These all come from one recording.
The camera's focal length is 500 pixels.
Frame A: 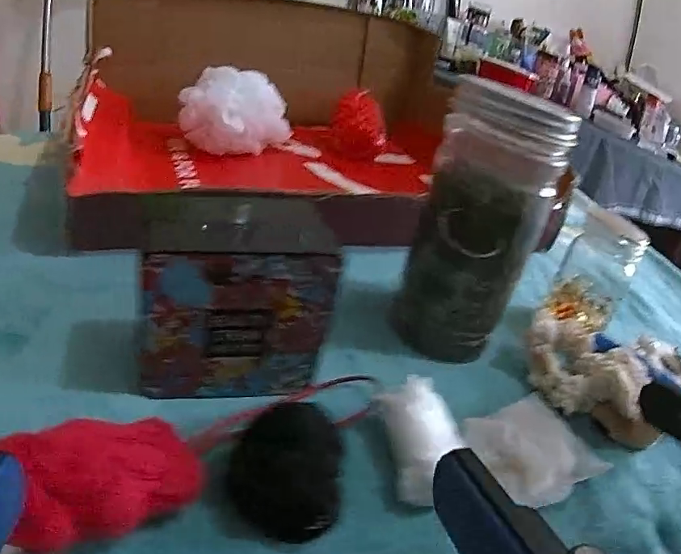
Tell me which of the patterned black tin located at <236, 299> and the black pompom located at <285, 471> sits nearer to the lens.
The black pompom
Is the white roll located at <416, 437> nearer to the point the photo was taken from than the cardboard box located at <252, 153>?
Yes
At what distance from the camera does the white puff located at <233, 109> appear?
37.6 centimetres
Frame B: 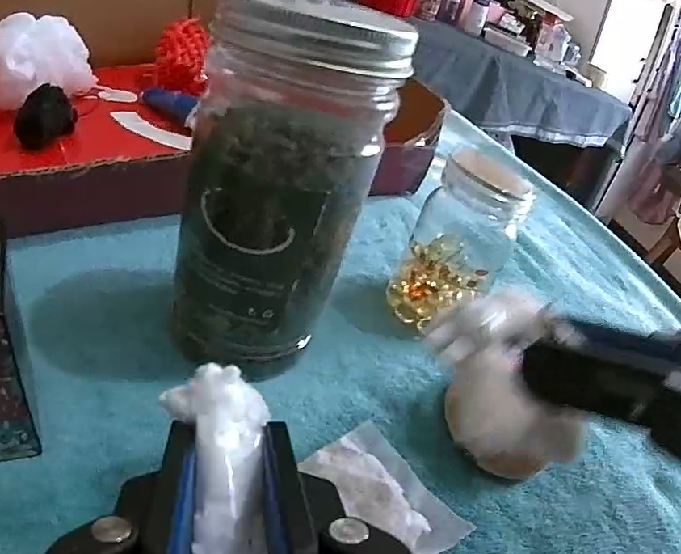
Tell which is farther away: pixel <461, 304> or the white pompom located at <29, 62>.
The white pompom located at <29, 62>
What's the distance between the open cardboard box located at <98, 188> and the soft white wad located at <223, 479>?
15.4 centimetres
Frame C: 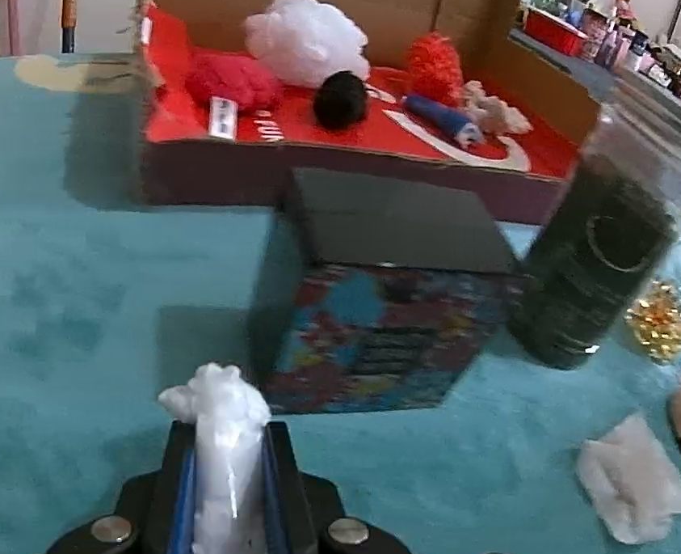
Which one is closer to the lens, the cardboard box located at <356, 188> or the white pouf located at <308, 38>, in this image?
The cardboard box
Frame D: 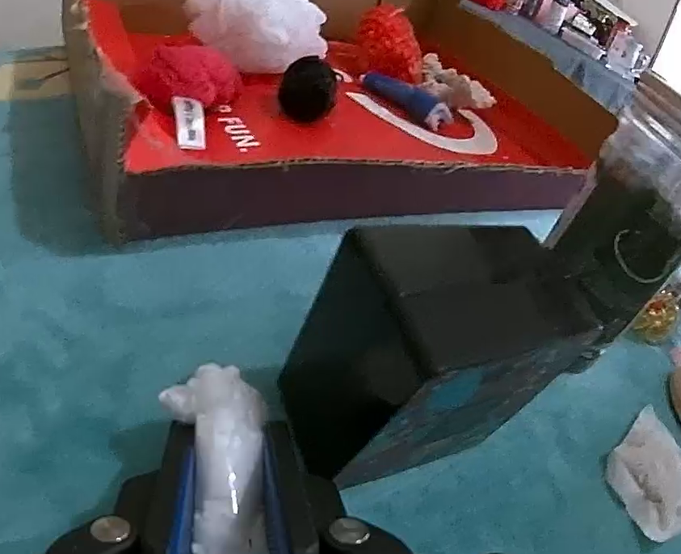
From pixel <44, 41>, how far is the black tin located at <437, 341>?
131.1 centimetres
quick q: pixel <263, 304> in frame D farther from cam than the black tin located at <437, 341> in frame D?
Yes
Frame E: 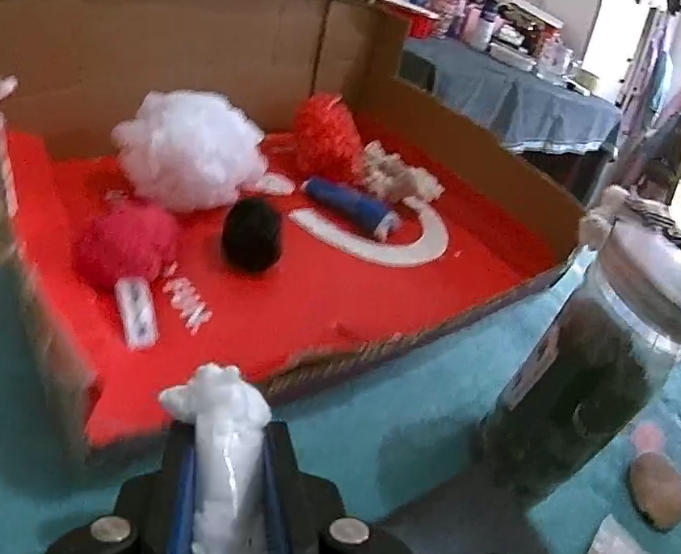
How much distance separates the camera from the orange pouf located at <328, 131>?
38.2 centimetres
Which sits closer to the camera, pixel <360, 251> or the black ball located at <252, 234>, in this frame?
The black ball located at <252, 234>
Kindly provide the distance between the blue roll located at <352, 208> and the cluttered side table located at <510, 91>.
87.2 centimetres
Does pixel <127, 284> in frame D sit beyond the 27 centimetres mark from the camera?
No
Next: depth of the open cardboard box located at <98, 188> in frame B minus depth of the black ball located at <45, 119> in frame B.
-4.2 centimetres
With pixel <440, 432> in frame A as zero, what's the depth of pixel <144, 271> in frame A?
-2.9 centimetres
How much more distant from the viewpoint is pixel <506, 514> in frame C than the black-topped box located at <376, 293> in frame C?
2.4 centimetres
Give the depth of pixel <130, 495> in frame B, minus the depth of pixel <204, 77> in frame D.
-15.7 centimetres
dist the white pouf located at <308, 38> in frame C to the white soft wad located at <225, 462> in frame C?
30.5 centimetres
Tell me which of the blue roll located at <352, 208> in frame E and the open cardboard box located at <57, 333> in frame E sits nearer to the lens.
The open cardboard box
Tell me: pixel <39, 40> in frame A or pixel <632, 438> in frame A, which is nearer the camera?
Pixel <632, 438> in frame A
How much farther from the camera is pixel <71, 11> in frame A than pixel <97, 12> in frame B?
67.6 centimetres
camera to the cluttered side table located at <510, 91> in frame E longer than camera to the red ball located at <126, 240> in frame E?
Yes
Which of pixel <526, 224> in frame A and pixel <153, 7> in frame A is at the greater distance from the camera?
Pixel <153, 7> in frame A
